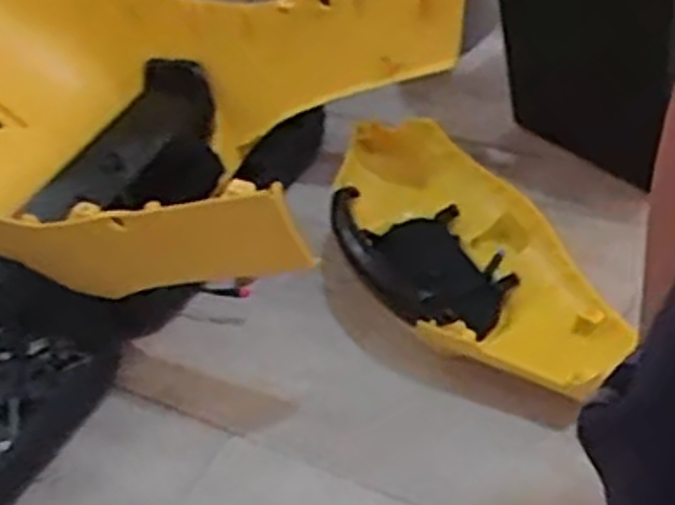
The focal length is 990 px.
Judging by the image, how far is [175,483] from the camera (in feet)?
2.573

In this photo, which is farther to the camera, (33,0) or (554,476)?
(33,0)

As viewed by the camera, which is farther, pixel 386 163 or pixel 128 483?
pixel 386 163

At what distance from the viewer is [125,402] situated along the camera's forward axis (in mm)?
829

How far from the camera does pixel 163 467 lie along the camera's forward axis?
79.0 centimetres

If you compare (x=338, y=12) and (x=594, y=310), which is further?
(x=338, y=12)

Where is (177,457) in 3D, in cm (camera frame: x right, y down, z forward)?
(-12.7, 16.4, 79.2)

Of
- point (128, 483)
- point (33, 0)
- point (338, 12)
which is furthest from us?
point (33, 0)

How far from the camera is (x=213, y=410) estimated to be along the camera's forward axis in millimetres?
811

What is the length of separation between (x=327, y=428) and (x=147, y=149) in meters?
0.344

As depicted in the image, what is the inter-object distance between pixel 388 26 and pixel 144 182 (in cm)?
27.3

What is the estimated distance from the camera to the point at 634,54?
81.4 centimetres

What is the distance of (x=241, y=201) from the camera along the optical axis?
0.619 meters

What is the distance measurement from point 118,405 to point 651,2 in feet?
1.768

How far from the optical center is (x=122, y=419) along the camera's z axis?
82.0 centimetres

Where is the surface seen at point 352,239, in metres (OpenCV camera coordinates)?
(0.013, -0.011, 0.866)

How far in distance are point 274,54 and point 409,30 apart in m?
0.129

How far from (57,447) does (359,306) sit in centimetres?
28.2

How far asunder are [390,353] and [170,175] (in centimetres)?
28.7

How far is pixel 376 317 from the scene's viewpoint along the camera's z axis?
0.881m

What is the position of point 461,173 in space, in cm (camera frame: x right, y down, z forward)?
(11.9, -7.5, 94.7)

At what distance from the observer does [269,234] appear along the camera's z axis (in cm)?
64.7

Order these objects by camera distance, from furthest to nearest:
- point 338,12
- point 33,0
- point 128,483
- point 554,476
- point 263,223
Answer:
point 33,0, point 338,12, point 128,483, point 554,476, point 263,223
